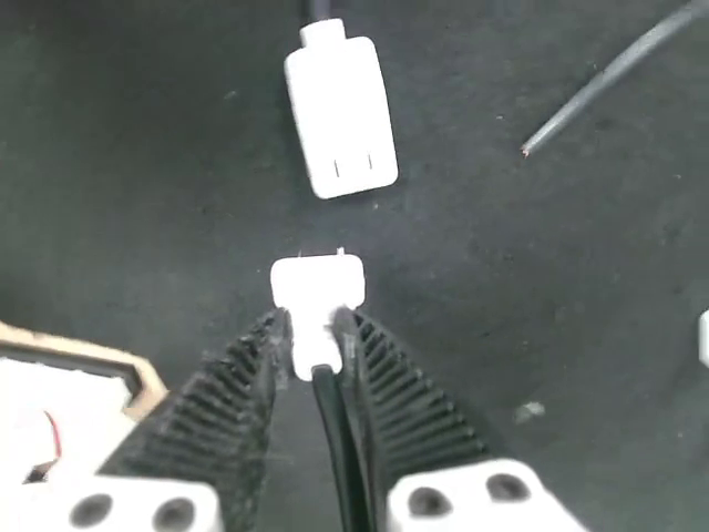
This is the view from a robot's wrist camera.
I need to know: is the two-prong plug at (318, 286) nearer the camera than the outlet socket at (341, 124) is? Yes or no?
yes
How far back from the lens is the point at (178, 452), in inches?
3.3 inches
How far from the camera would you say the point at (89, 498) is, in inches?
2.9 inches
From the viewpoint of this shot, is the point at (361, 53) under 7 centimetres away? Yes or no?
no
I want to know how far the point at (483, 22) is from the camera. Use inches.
7.0 inches
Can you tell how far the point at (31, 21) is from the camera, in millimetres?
165 millimetres
